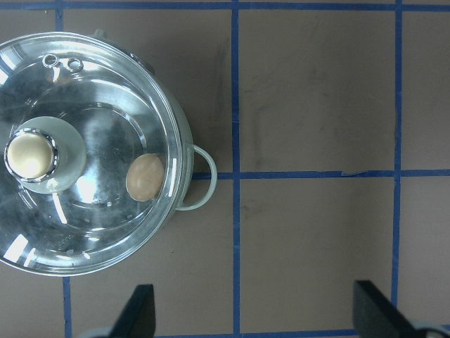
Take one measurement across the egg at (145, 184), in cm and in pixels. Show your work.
Real size ≈ 5.4 cm
Edges: (145, 154), (145, 201)
Apparent size = 201 − 154 = 47 px
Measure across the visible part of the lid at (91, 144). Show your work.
Real size ≈ 22.6 cm
Edges: (91, 38), (91, 271)
Apparent size = 271 − 38 = 233 px
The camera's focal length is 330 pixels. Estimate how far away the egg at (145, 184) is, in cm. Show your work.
Distance from the camera = focal length × real size / apparent size = 330 × 5.4 / 47 = 37.9 cm
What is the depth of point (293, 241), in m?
0.472
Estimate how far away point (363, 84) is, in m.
0.464
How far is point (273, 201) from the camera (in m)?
0.468
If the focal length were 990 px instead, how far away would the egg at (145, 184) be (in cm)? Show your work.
Distance from the camera = focal length × real size / apparent size = 990 × 5.4 / 47 = 113.7 cm
